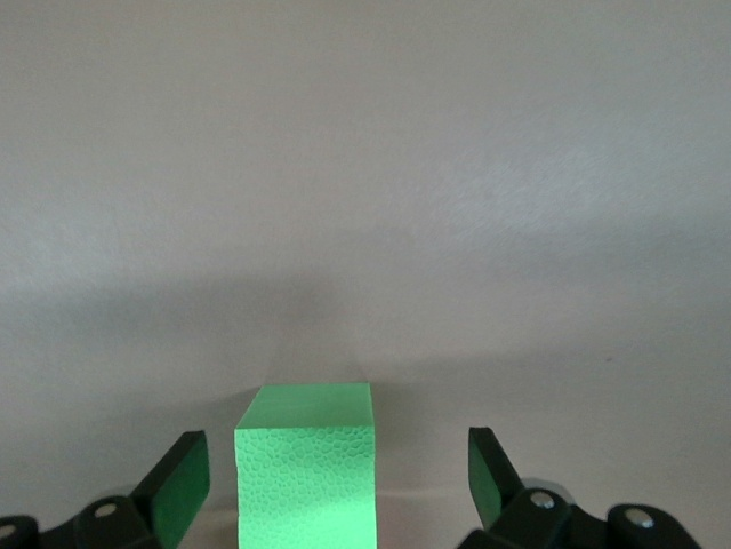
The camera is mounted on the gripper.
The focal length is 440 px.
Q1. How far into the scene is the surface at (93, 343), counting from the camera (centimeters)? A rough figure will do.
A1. 24cm

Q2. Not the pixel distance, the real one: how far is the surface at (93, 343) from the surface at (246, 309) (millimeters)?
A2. 86mm

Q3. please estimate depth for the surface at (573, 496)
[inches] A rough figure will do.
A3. 10in

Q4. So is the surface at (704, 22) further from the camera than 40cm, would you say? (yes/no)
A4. No

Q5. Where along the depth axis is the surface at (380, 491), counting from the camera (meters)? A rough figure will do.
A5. 0.25m

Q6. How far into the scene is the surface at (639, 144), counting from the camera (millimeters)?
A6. 248mm

